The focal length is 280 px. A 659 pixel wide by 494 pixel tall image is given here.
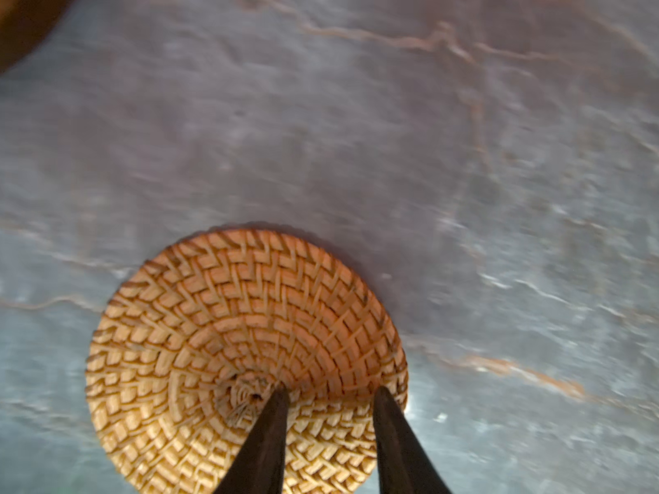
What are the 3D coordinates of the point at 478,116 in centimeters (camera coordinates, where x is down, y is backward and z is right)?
(-3.8, -8.6, 4.7)

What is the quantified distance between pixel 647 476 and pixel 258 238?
0.611 feet

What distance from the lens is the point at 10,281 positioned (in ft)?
0.29

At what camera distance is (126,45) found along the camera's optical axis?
7.7 centimetres

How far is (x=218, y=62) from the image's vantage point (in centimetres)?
7.9

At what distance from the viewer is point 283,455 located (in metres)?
0.08

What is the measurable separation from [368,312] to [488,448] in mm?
77

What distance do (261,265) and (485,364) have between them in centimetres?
8.9

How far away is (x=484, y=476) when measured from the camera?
4.48 inches

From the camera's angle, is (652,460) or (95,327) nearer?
(95,327)

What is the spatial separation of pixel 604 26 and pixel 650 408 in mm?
135

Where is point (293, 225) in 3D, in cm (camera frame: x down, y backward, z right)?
(-0.6, -9.0, -1.2)

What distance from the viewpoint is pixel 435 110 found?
0.280 feet

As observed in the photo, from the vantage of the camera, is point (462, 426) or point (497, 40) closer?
point (497, 40)

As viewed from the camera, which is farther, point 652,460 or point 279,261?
point 652,460

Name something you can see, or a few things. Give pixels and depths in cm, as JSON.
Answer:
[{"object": "orange coaster", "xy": [238, 326], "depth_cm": 9.0}]

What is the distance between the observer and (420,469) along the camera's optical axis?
62mm

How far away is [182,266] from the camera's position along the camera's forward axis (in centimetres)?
8.8
